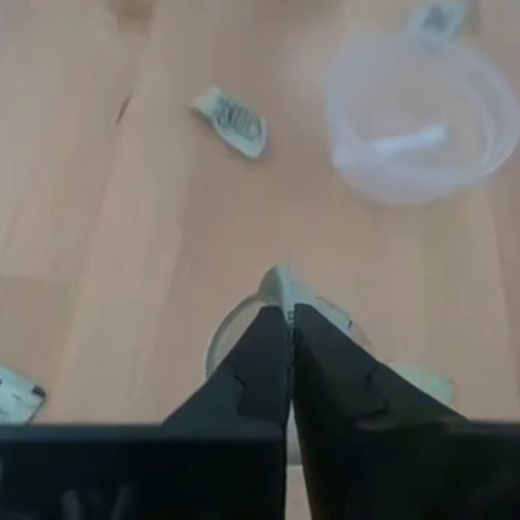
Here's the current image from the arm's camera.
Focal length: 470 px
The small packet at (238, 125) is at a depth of 30.1 cm.
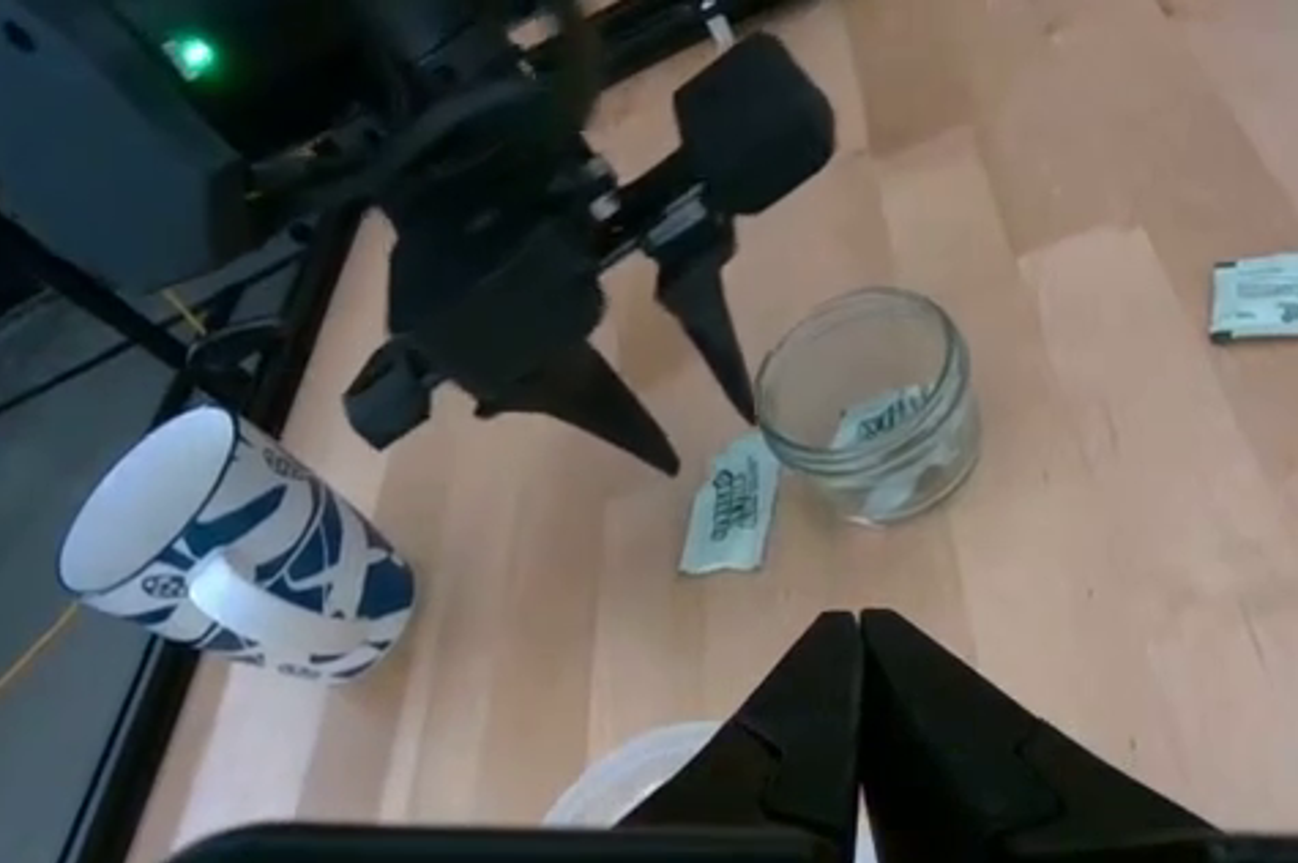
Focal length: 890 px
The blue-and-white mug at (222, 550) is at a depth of 30.8 cm.
